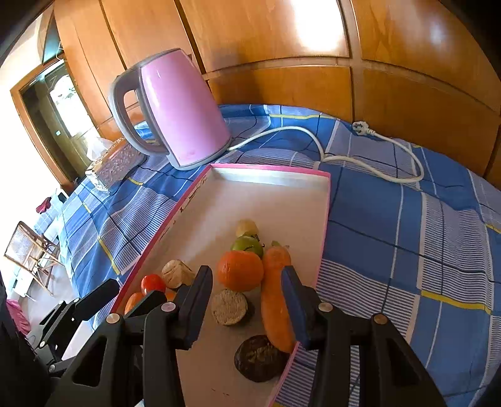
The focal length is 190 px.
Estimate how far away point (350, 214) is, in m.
0.216
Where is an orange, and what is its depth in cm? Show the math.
Position in the image: (240, 271)
Opposite edges: (217, 271), (263, 271)
Span in the image = 263 - 217 = 46 px
Actual span ~ 3.8 cm
Distance from the camera = focal length * actual span / span in the image = 190 * 3.8 / 46 = 15.7 cm
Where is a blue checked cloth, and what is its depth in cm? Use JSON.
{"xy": [379, 226], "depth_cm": 19.5}
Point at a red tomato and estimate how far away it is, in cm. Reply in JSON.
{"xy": [152, 281], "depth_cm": 16.5}
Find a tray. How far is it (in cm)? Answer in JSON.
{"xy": [286, 199], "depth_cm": 25.0}
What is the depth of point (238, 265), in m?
0.150
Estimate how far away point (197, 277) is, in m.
0.103
